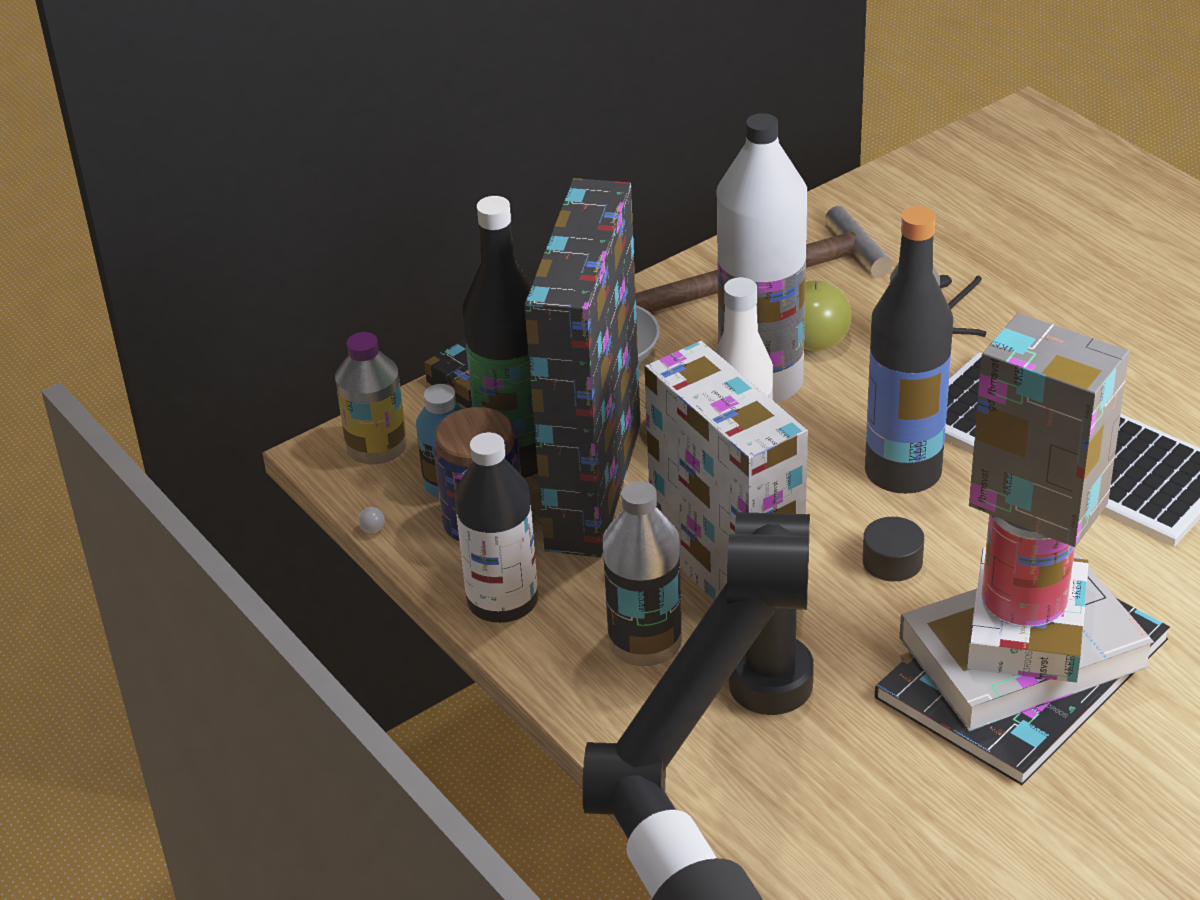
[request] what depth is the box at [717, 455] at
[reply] 1.94 meters
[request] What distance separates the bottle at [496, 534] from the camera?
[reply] 1.98 meters
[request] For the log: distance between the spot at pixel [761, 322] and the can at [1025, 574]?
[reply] 0.46 meters
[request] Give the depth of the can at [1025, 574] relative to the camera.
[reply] 1.86 meters
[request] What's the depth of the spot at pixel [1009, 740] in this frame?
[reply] 1.89 meters
